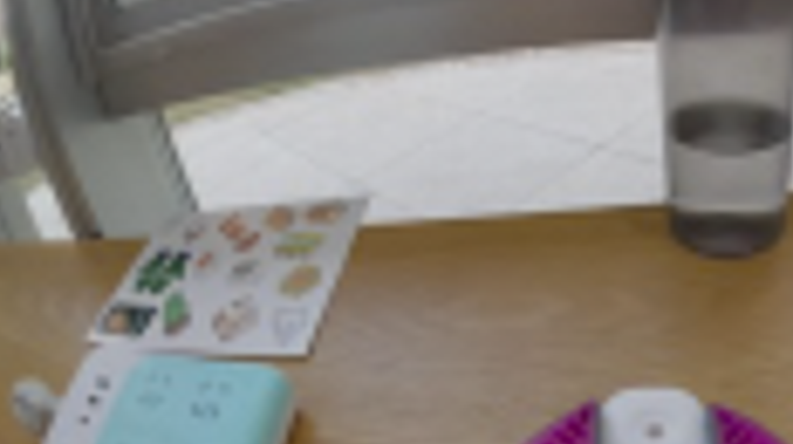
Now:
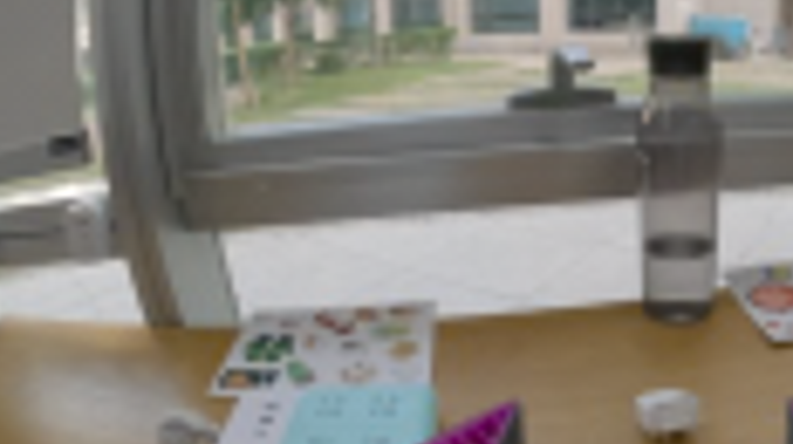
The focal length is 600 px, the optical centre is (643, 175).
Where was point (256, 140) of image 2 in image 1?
out of view
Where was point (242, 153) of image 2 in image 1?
[159, 14]
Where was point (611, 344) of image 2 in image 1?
[602, 291]
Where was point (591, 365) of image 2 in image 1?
[557, 331]
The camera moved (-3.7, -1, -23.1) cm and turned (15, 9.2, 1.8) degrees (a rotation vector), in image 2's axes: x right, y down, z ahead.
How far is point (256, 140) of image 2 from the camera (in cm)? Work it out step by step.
Match in image 1: out of view, so can't triangulate
Depth by eye ~ 54.0 cm
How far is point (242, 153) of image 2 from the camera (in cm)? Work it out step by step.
Match in image 1: (159, 14)
Lens distortion: too large to triangulate
Depth by eye ~ 53.6 cm
